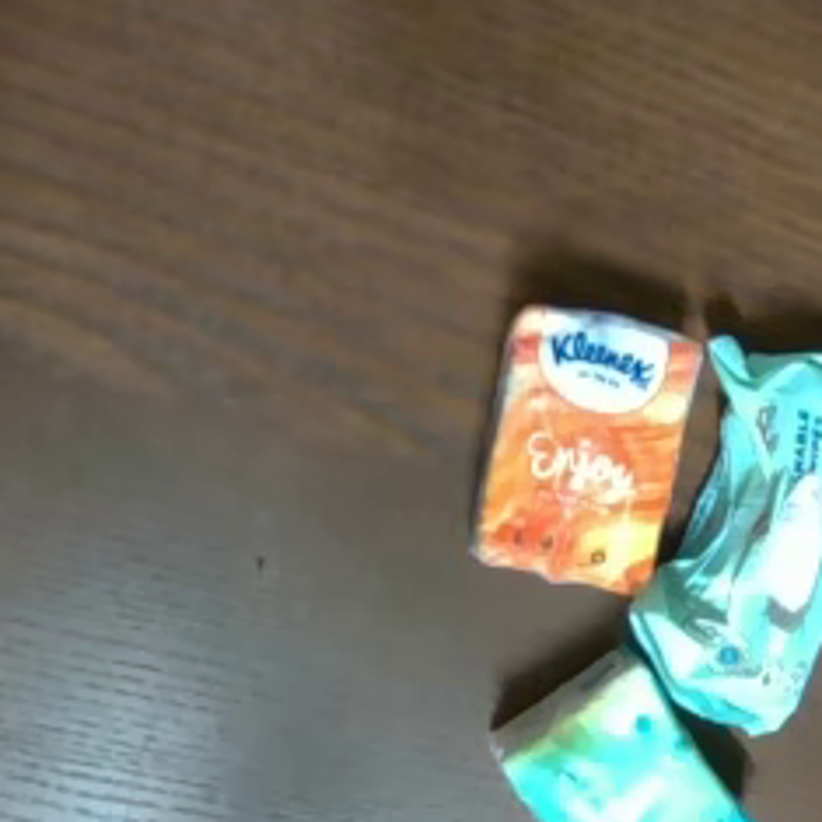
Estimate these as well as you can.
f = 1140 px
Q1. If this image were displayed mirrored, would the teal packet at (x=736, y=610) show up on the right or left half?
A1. Left

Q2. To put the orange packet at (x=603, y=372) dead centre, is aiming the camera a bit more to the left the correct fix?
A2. No

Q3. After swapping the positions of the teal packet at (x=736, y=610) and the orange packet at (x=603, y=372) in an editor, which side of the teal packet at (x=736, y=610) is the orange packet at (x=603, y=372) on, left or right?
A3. Right

